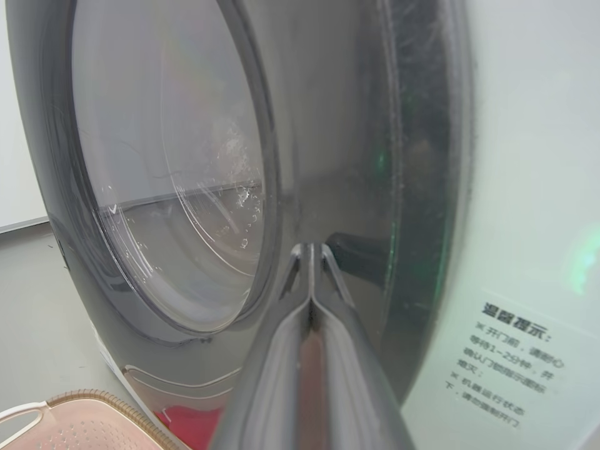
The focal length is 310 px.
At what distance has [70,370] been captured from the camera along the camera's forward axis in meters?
0.51

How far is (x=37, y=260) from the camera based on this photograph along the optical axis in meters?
0.82

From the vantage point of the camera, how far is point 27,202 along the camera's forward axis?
873 mm

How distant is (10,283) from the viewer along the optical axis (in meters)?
0.72

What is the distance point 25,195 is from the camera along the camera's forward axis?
868 millimetres

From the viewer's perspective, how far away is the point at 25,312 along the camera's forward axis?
2.073 ft

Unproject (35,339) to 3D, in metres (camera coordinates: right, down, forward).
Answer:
(-0.517, 0.223, 0.570)

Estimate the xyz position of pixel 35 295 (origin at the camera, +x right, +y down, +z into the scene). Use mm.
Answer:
(-613, 164, 687)

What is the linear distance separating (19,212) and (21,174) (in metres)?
0.11

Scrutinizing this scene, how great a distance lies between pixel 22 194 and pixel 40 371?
0.59 metres

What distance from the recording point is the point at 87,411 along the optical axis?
342mm

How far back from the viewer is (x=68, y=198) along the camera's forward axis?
1.070 ft

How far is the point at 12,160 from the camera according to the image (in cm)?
83.2

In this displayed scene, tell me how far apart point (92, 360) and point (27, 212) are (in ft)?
1.97

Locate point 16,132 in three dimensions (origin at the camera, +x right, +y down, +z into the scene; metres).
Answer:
(-0.769, -0.253, 0.829)
